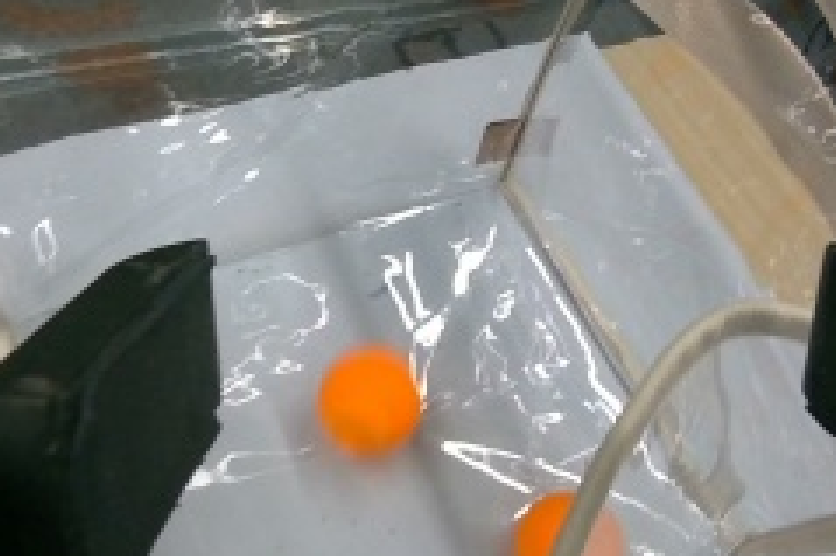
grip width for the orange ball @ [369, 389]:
4 centimetres
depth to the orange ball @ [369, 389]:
30 centimetres
